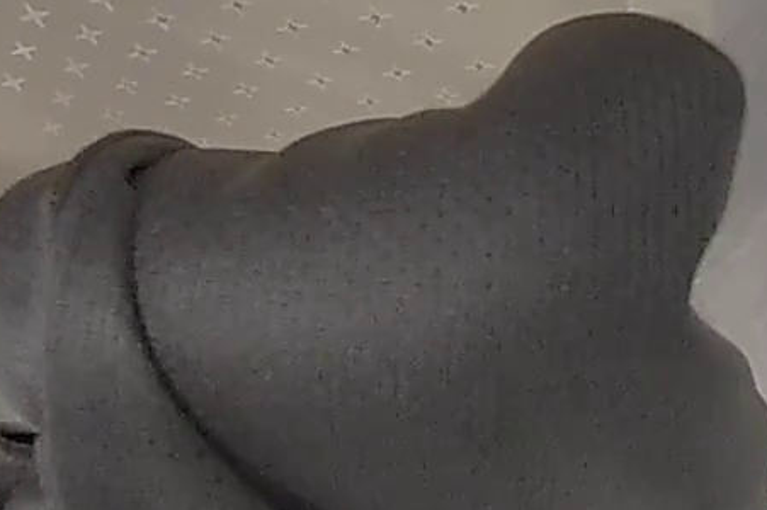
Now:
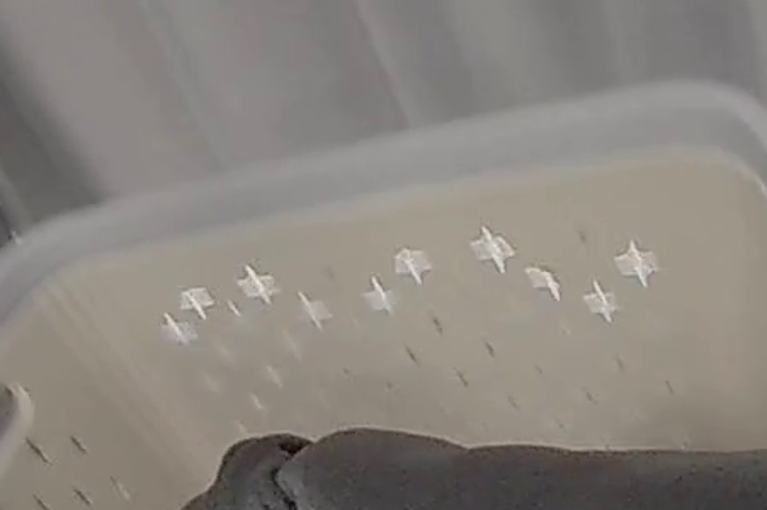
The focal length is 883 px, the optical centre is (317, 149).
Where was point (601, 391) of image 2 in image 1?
out of view
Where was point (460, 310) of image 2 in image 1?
out of view
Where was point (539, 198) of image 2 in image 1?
out of view
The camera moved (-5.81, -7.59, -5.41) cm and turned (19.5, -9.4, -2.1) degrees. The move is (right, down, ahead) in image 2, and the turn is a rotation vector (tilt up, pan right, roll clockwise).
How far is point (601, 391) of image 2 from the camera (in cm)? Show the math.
Match in image 1: out of view, so can't triangulate
Estimated depth ≈ 41.5 cm
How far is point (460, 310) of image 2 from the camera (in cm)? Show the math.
Match in image 1: out of view, so can't triangulate
Estimated depth ≈ 40.6 cm
